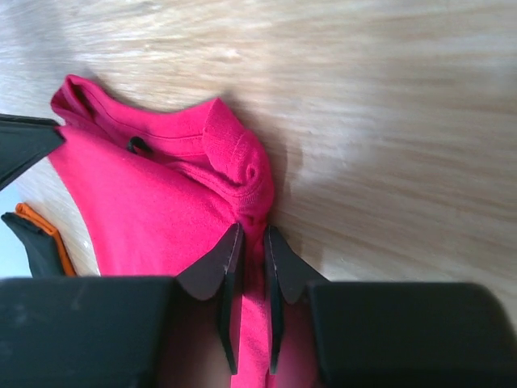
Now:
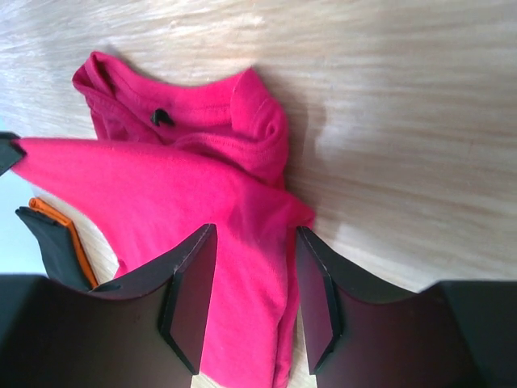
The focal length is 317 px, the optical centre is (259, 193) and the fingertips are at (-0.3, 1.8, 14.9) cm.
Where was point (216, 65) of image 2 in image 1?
[190, 94]
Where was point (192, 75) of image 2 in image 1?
[166, 102]
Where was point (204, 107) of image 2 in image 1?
[179, 136]
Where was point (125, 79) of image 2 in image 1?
[102, 104]
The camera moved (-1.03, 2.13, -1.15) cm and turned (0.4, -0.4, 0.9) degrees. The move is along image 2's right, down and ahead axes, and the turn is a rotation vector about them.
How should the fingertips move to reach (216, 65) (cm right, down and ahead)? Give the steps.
In image 1: (190, 94)
Lens distortion: small
Without the rotation = (190, 94) rotated by (-0.4, 0.4, -0.9) degrees = (191, 98)
Disparity in y = 98 - 65 = 33 px
Pixels from centre = 98 - 193 = -95 px
Depth = (focal length * move down - pixels from centre * move ahead) / disparity = (317 * 2.13 - (-95) * (-1.15)) / 33 = (675.21 - 109.25) / 33 = 565.96 / 33 = 17.2 cm
Right of the camera = (x - centre x) * depth / focal length = (216 - 259) * 17.2 / 317 = -2.3 cm
Down from the camera = (y - centre y) * depth / focal length = (65 - 193) * 17.2 / 317 = -6.9 cm
From the fingertips = (right, down, depth) - fingertips = (-2.3, -6.9, 17.2) - (-0.3, 1.8, 14.9) = (-2.0, -8.7, 2.3) cm
If I closed now, would that point be between the fingertips? no
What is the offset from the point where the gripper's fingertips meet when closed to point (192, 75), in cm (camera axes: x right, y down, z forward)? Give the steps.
In image 1: (166, 102)
Lens distortion: small
Without the rotation = (166, 102) rotated by (-0.4, 0.4, -0.9) degrees = (167, 106)
Disparity in y = 106 - 75 = 31 px
Pixels from centre = 106 - 193 = -87 px
Depth = (focal length * move down - pixels from centre * move ahead) / disparity = (317 * 2.13 - (-87) * (-1.15)) / 31 = (675.21 - 100.05) / 31 = 575.16 / 31 = 18.6 cm
Right of the camera = (x - centre x) * depth / focal length = (192 - 259) * 18.6 / 317 = -3.9 cm
Down from the camera = (y - centre y) * depth / focal length = (75 - 193) * 18.6 / 317 = -6.9 cm
From the fingertips = (right, down, depth) - fingertips = (-3.9, -6.9, 18.6) - (-0.3, 1.8, 14.9) = (-3.6, -8.7, 3.7) cm
If I closed now, would that point be between the fingertips? no
